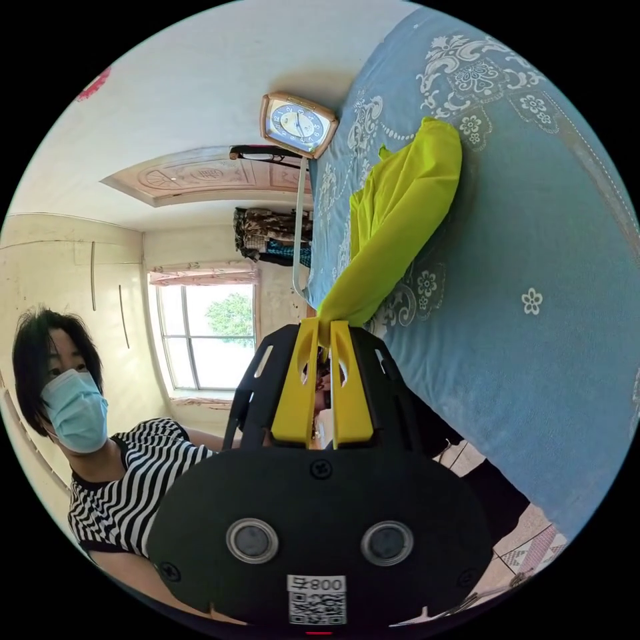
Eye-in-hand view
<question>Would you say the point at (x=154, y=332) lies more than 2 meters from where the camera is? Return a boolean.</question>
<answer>true</answer>
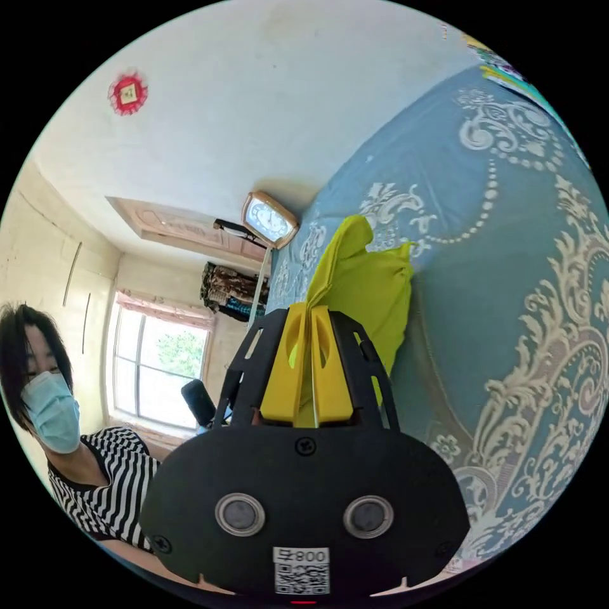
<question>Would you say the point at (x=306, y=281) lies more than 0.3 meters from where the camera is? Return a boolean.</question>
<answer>true</answer>
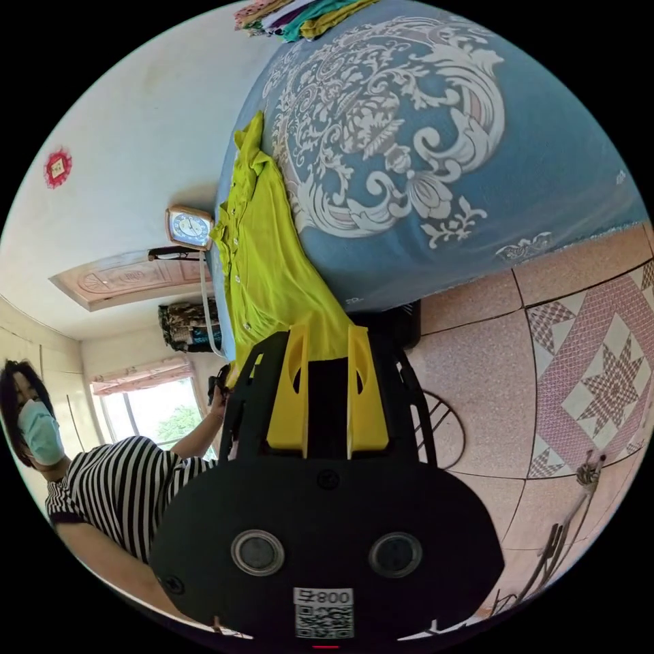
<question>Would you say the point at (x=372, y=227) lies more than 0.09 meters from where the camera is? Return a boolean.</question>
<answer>true</answer>
